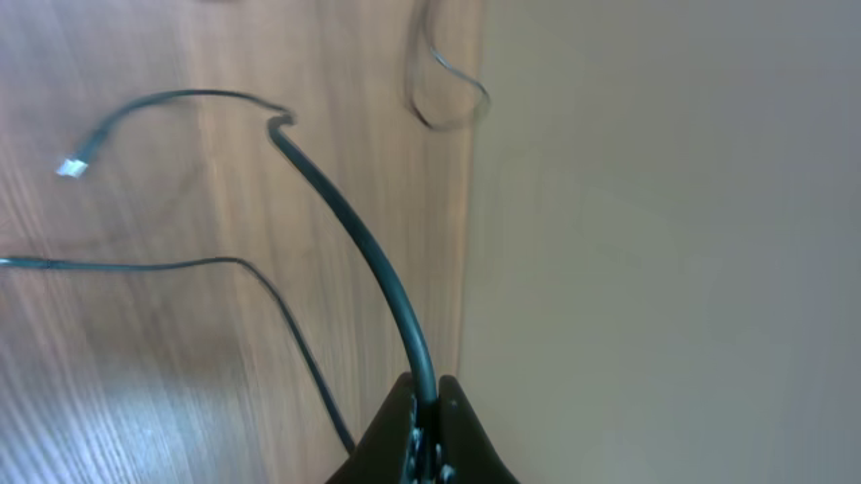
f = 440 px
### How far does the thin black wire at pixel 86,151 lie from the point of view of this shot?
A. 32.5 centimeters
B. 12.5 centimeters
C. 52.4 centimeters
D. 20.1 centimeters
A

